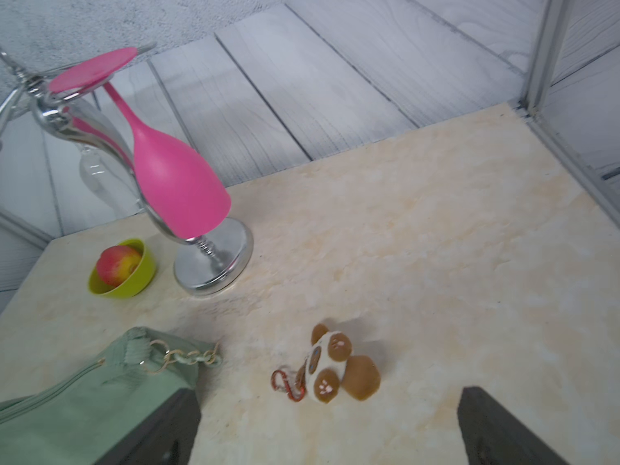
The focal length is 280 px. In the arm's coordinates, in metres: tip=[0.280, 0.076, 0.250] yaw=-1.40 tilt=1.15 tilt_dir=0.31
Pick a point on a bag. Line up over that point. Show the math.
Bag: pixel (60, 426)
Going straight down, the gripper lands at: (398, 440)
Offset right in the picture ≈ -0.361 m
Offset up in the picture ≈ 0.009 m
Picture right, in the arm's axes = (cos(yaw), sin(yaw)) = (cos(-1.40), sin(-1.40)) = (0.170, -0.985)
Picture up, in the arm's axes = (-sin(yaw), cos(yaw)) = (0.985, 0.170)
Move = offset right * picture right + offset up * picture up = -0.361 * (0.170, -0.985) + 0.009 * (0.985, 0.170) = (-0.053, 0.357) m
New position = tip + move = (0.280, 0.076) + (-0.053, 0.357) = (0.227, 0.433) m
Length of the move = sqrt((-0.053)^2 + 0.357^2) = 0.361 m
Lined up already (within 0.02 m)? 0.361 >= 0.02, so no
